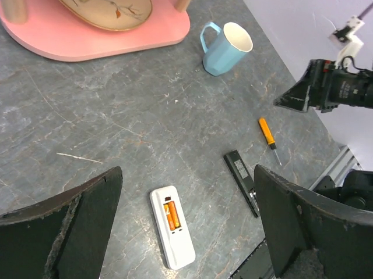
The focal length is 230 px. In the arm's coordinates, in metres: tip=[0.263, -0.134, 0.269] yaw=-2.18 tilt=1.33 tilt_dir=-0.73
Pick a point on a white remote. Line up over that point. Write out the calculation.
White remote: pixel (172, 234)
Spot straight below the gripper: (114, 214)
Offset right in the image ~ 0.093 m
Offset up in the image ~ -0.028 m
Image right, in the arm's axes = (cos(yaw), sin(yaw)) = (cos(-2.18), sin(-2.18)) = (-0.572, -0.820)
Image up, in the arm's axes = (-sin(yaw), cos(yaw)) = (0.820, -0.572)
Move = offset right * image right + offset up * image up = 0.093 * (-0.572, -0.820) + (-0.028) * (0.820, -0.572) = (-0.076, -0.060) m
New position = tip + move = (0.263, -0.134) + (-0.076, -0.060) = (0.187, -0.194) m
Distance to move = sqrt((-0.076)**2 + (-0.060)**2) = 0.097 m
Lined up to begin with (within 0.02 m)? 0.097 >= 0.02, so no
